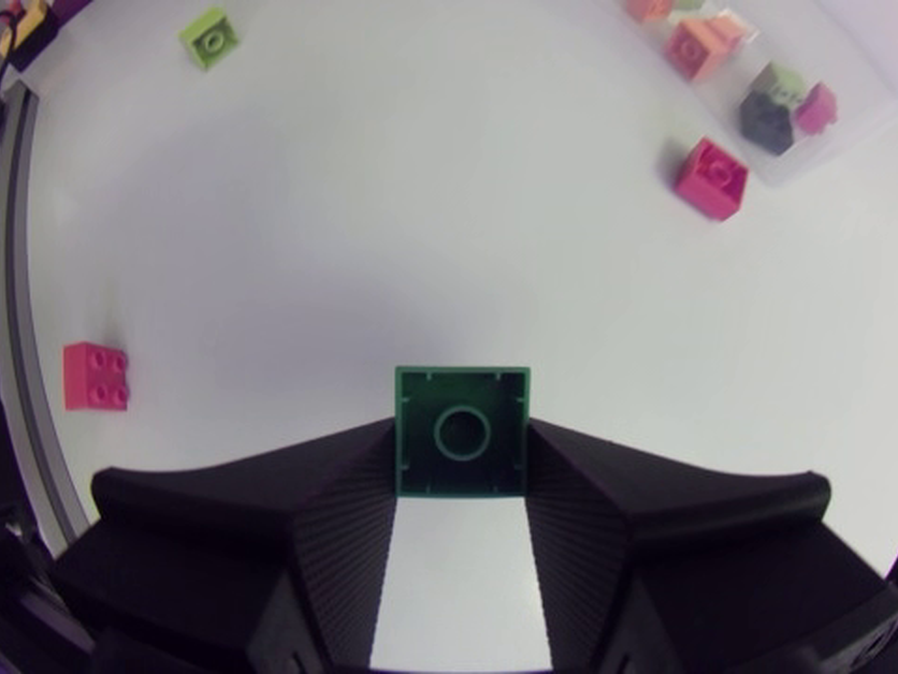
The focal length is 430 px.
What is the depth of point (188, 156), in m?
0.190
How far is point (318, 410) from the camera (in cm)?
16.6
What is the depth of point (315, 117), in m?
0.198
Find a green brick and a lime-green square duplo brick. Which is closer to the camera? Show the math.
Green brick: pixel (461, 403), depth: about 9.9 cm
Lime-green square duplo brick: pixel (208, 38), depth: about 18.6 cm
Comparison: 9.9 < 18.6
Answer: green brick
